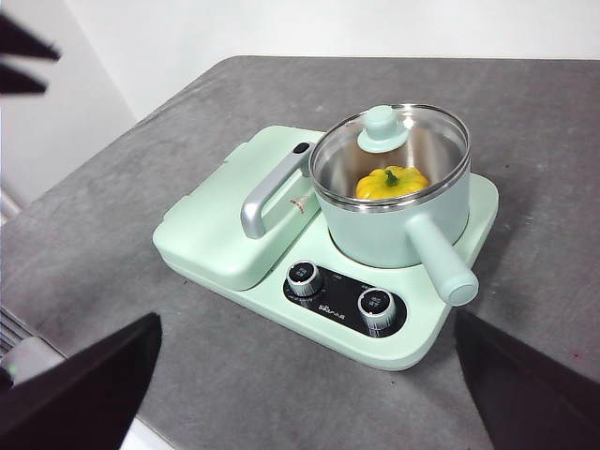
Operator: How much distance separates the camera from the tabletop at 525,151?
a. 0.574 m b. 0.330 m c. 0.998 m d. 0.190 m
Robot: a
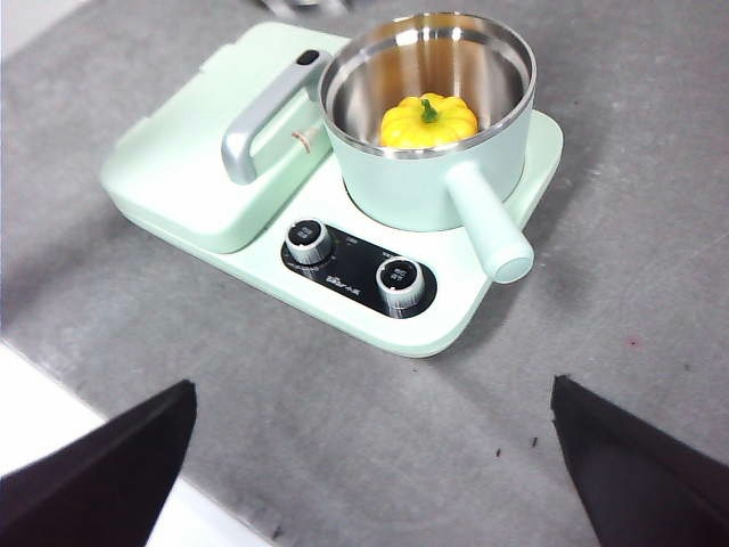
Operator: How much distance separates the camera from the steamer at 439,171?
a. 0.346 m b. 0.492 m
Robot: a
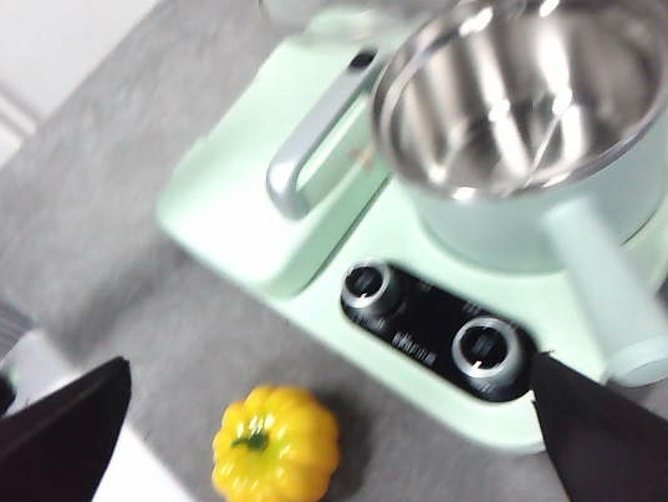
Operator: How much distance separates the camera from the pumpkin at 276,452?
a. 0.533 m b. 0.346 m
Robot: b
